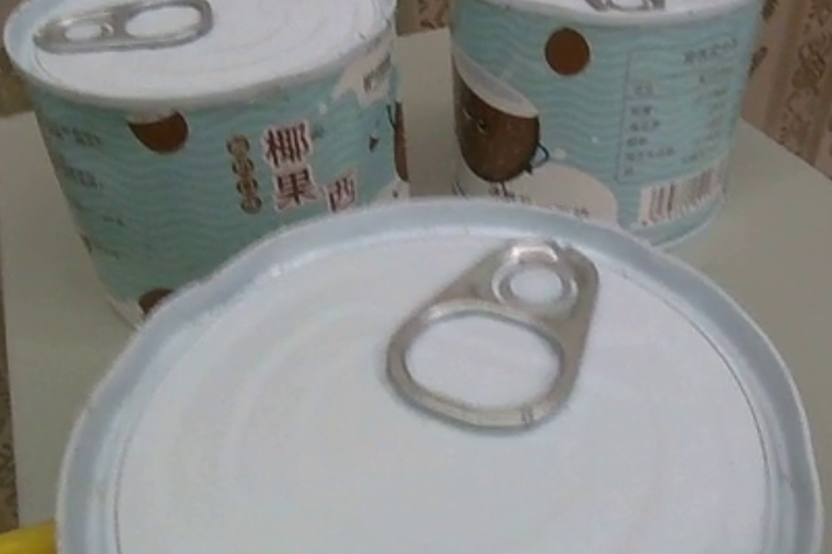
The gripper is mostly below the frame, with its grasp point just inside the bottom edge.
range to the blue can seen at (606, 17): 160 mm.
the blue can seen at (606, 17) lateral offset from the fingertips: Right: 19 mm.
tool-frame up/down offset to the blue can seen at (606, 17): Up: 45 mm.
